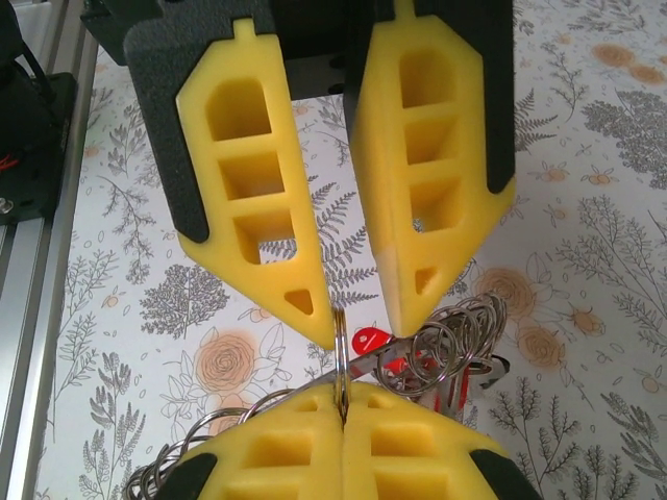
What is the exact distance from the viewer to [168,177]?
7.4 centimetres

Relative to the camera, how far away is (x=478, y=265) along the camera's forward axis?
29.6 centimetres

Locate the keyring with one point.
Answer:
[341, 345]

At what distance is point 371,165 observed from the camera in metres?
0.090

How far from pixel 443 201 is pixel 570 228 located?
0.891 feet

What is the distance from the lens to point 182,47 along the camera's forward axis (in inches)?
2.78

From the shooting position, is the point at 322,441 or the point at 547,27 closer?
the point at 322,441

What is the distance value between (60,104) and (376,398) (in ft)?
1.540

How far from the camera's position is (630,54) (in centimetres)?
42.6

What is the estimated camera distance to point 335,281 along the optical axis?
0.294 meters

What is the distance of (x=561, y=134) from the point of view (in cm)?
36.5

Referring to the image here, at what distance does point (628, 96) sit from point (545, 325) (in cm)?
27.4

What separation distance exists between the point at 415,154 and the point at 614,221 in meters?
0.301

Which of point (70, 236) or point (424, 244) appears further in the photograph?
point (70, 236)

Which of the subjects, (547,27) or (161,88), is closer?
(161,88)

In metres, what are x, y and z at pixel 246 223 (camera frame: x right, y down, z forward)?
(-0.018, -0.005, 0.080)

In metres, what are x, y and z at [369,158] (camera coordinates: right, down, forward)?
(0.007, -0.020, 0.091)

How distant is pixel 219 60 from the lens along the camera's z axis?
0.072 meters
